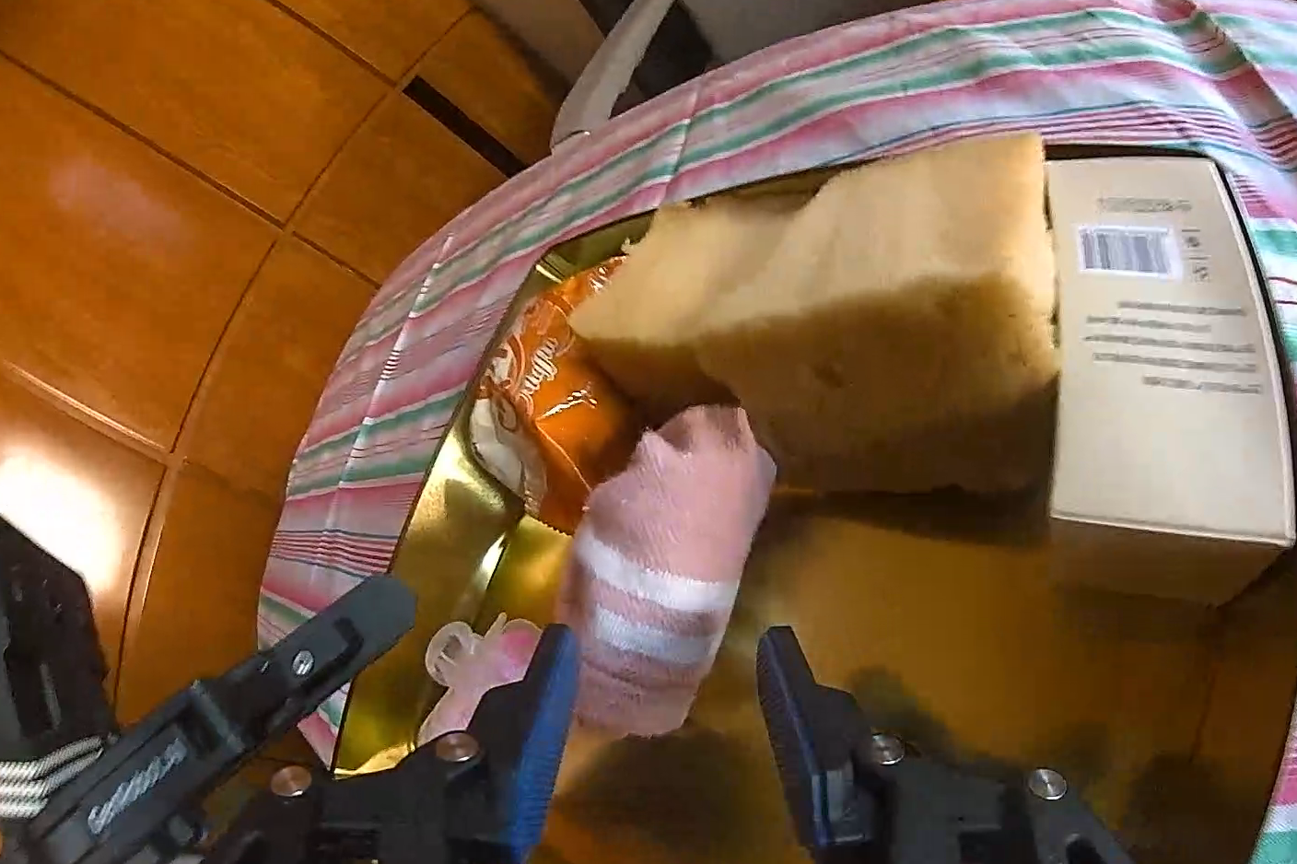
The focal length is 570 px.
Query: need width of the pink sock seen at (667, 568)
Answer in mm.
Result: 46 mm.
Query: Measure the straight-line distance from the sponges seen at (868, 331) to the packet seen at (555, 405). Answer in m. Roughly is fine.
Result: 0.11 m.
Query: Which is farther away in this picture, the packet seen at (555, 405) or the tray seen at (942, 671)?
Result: The packet.
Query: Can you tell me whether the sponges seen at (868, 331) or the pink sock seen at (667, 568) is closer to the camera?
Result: The sponges.
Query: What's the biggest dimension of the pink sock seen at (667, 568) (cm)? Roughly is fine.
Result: 9 cm.
